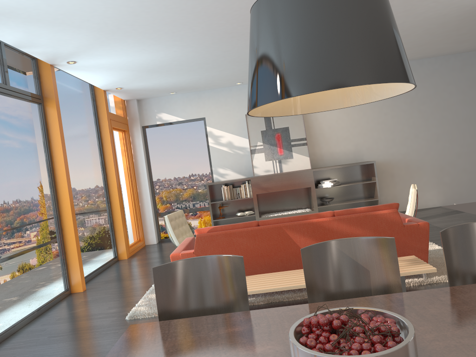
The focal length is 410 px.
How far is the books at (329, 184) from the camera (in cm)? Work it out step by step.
Edges: (318, 185), (339, 184)
Real size ≈ 43.7 cm
Apparent size = sqrt((339 - 318)^2 + (185 - 184)^2) = 21 px
Distance = focal length * real size / apparent size = 410 * 43.7 / 21 = 853.2 cm
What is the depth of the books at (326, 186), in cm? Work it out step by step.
Edges: (317, 186), (340, 184)
Real size ≈ 46.5 cm
Apparent size = sqrt((340 - 317)^2 + (186 - 184)^2) = 23 px
Distance = focal length * real size / apparent size = 410 * 46.5 / 23 = 828.9 cm
